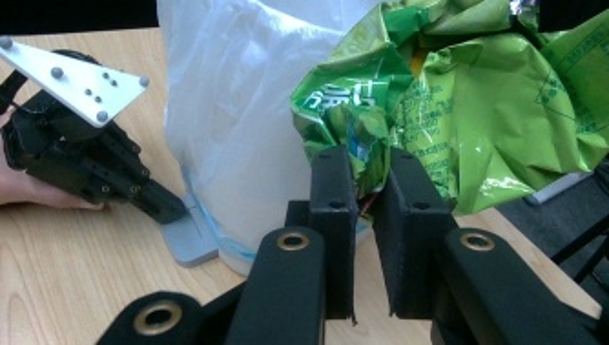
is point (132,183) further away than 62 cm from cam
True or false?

False.

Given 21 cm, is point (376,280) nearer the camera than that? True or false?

False.

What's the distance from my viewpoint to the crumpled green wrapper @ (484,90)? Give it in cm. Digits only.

12

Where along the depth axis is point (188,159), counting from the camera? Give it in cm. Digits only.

29

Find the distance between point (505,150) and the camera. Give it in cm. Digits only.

12

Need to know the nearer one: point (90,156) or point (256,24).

point (256,24)

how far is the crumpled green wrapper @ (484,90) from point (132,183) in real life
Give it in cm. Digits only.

29

